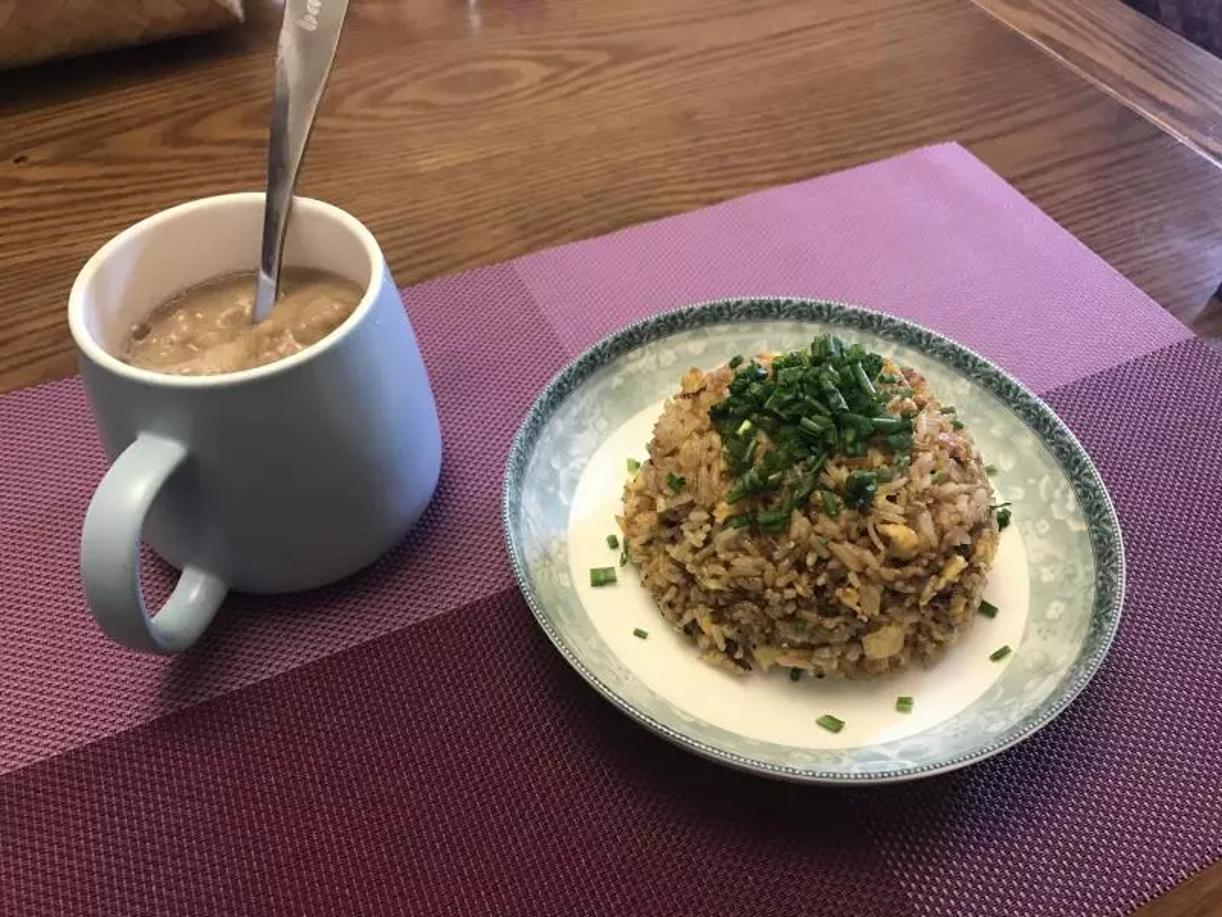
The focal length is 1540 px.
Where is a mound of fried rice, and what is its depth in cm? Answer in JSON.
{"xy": [819, 557], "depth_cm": 45.8}
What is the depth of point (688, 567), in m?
0.474
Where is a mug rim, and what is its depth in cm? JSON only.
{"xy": [239, 375], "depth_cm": 43.0}
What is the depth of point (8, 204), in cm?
65.2
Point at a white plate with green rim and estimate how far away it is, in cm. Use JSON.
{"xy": [775, 708], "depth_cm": 46.3}
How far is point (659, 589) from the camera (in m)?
0.483
